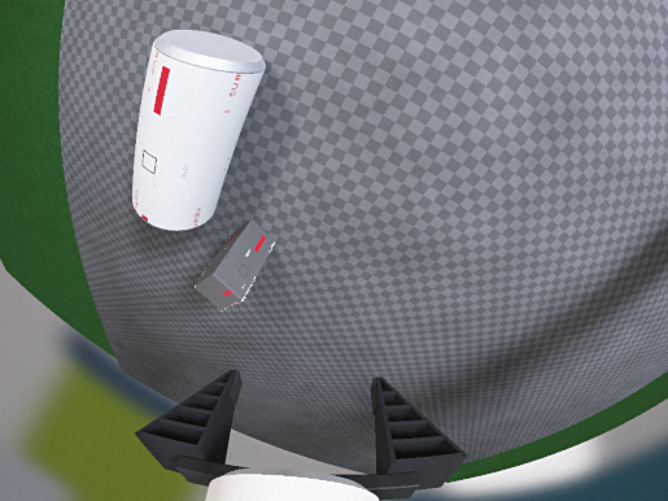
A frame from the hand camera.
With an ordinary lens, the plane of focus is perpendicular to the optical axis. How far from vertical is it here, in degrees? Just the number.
49
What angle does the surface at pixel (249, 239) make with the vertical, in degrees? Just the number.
0
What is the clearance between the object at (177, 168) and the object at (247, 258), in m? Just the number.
0.026
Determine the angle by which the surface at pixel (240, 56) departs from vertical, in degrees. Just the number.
0
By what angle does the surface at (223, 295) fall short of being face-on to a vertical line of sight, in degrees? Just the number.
1
